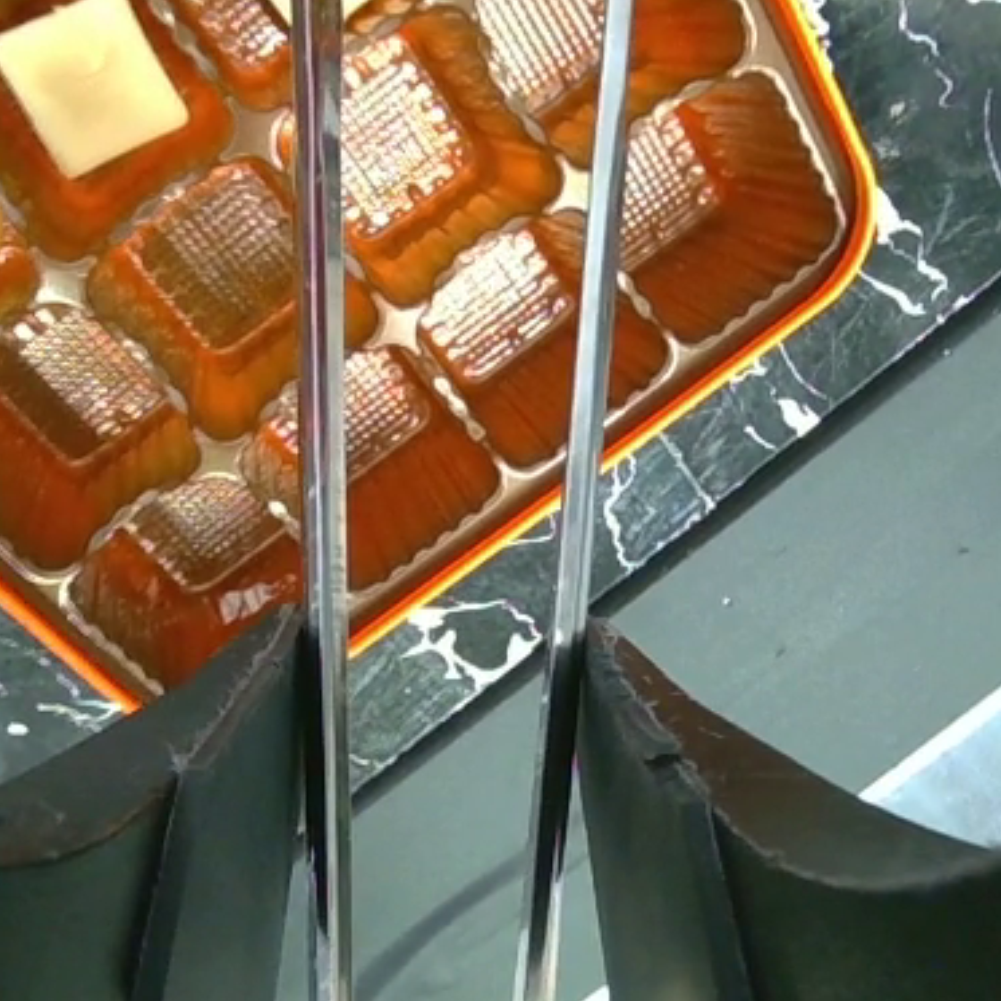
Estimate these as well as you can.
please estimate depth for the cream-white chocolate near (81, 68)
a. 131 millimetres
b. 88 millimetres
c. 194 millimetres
c
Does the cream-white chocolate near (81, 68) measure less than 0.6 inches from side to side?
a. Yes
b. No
b
